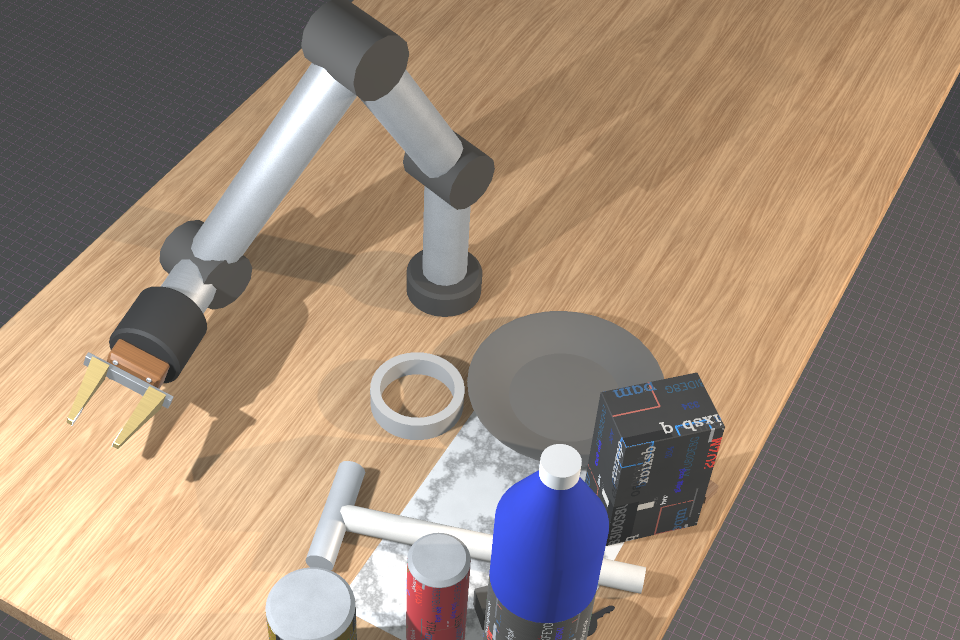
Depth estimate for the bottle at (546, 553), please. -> 3 feet
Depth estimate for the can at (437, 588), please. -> 4 feet
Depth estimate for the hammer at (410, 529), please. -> 4 feet
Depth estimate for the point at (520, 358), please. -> 5 feet
